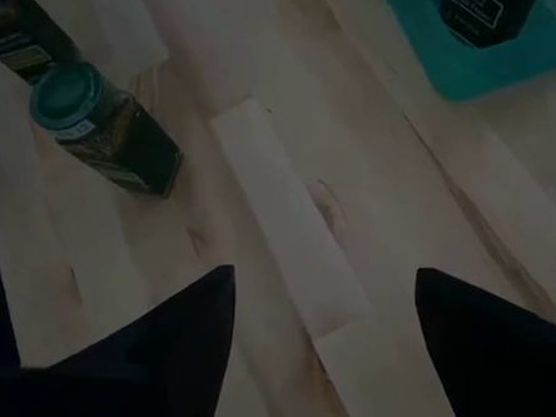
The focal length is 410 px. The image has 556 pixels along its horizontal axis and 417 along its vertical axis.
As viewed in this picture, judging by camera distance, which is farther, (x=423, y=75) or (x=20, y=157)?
(x=20, y=157)

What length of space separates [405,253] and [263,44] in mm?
212

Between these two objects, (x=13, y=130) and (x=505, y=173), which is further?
(x=13, y=130)

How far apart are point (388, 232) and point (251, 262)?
0.326 feet

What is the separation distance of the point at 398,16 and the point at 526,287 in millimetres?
227

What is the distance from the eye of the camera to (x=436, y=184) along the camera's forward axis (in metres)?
0.28

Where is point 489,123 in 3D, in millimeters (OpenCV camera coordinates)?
(154, -62, 290)

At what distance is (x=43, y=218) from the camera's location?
1.108ft

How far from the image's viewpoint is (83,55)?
385 mm

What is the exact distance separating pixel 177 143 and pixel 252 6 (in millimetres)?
144

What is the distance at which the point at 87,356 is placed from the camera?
0.06 meters

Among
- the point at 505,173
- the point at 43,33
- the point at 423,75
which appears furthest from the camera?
the point at 43,33

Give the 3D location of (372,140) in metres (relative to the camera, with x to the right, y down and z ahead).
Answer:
(0.071, -0.051, 0.303)

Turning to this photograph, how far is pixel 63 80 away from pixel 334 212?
188mm

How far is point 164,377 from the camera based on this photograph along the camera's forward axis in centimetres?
6.2

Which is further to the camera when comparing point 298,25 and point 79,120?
point 298,25

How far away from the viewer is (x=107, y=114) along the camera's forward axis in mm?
239

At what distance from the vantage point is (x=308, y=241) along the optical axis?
28.8cm

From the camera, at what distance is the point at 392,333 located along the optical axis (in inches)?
10.19

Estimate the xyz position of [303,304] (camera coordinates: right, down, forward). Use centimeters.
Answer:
(1.8, 6.5, 27.5)

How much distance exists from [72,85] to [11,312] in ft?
0.63

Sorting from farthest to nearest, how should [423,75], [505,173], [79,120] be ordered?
[423,75], [505,173], [79,120]

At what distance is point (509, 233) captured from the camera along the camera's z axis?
264mm
